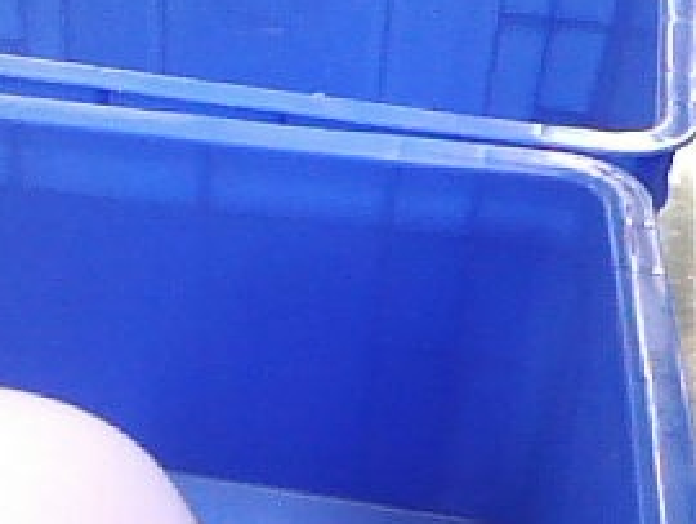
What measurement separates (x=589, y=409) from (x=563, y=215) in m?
0.074

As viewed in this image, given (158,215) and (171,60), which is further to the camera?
(171,60)

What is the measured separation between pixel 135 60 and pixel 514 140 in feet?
1.307

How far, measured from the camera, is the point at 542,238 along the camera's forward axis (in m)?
0.426

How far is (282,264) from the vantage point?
445mm

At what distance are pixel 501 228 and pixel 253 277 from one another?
8.7 cm

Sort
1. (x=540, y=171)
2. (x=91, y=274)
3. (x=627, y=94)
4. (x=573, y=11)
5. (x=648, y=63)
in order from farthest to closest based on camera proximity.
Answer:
(x=573, y=11), (x=627, y=94), (x=648, y=63), (x=91, y=274), (x=540, y=171)

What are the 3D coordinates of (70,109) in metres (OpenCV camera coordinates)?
(-0.094, -0.052, 0.432)

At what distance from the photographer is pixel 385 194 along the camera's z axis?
1.401ft

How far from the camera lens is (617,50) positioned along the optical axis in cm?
67.0

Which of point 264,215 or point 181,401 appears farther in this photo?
point 181,401

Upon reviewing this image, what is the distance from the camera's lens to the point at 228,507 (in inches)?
19.35

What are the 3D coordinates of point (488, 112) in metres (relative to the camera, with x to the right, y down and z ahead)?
(0.081, -0.087, 0.763)

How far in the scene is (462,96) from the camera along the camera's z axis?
0.762 meters

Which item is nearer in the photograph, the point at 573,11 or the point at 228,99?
the point at 228,99

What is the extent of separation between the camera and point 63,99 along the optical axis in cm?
46.8

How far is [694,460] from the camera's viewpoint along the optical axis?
1.005 ft

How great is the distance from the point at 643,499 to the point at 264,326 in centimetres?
19.5

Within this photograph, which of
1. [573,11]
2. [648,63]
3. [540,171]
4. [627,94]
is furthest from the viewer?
[573,11]

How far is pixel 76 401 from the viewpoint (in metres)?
0.490

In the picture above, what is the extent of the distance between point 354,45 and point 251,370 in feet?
1.090

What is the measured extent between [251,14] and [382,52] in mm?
80

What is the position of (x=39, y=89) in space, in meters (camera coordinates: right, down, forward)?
(-0.114, -0.064, 0.467)
